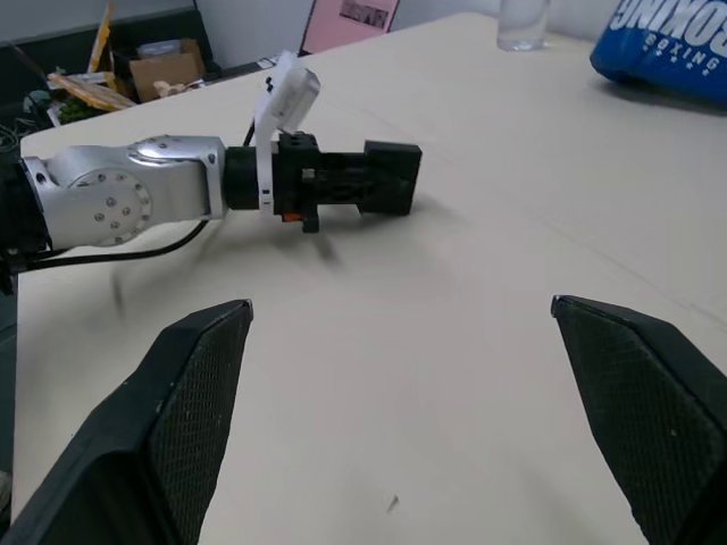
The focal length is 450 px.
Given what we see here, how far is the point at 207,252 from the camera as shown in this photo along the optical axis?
1.159 ft

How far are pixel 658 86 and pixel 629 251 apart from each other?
324mm

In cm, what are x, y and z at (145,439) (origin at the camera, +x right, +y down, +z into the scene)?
(-2.7, 2.1, 5.7)

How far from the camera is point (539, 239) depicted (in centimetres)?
33.3

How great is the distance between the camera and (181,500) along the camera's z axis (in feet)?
0.210

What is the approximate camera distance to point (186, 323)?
0.265 feet

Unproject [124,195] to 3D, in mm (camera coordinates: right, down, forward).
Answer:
(-149, -49, 284)

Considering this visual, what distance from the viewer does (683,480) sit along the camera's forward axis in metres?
0.062

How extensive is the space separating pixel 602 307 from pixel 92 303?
1.118 feet

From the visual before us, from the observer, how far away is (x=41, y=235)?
27.0cm

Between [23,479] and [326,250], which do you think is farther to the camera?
[326,250]

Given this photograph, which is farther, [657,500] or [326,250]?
[326,250]

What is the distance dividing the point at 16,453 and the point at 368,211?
0.275 m

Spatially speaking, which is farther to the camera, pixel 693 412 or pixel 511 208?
pixel 511 208

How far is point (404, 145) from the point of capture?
342 mm

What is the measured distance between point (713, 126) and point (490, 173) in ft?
0.777

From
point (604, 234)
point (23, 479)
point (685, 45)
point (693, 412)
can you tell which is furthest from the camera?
point (685, 45)

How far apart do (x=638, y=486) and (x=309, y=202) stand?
0.935ft

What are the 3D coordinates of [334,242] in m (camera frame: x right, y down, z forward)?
(-0.018, -0.023, 0.349)

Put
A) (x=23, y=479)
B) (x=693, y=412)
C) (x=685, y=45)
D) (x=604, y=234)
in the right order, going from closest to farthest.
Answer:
1. (x=693, y=412)
2. (x=23, y=479)
3. (x=604, y=234)
4. (x=685, y=45)

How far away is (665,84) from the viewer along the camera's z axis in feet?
1.610

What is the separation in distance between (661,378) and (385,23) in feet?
3.517

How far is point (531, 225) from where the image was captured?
347 millimetres
